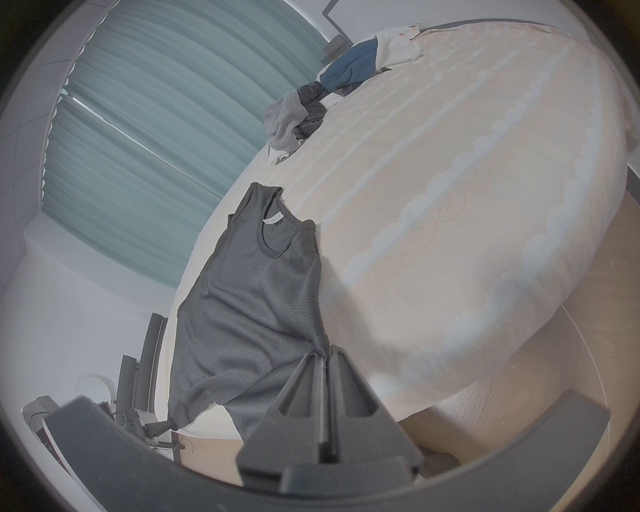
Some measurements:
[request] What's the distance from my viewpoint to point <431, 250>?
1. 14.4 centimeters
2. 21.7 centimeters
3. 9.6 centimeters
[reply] 3
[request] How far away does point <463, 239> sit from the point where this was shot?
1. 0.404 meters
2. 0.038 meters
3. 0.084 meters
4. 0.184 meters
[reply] 3
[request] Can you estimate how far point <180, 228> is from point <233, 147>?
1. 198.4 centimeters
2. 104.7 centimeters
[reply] 2
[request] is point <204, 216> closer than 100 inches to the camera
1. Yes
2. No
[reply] 1
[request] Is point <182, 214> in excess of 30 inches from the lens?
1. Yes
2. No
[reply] 1
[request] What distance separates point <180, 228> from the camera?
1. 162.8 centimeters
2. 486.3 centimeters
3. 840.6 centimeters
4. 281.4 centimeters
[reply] 1
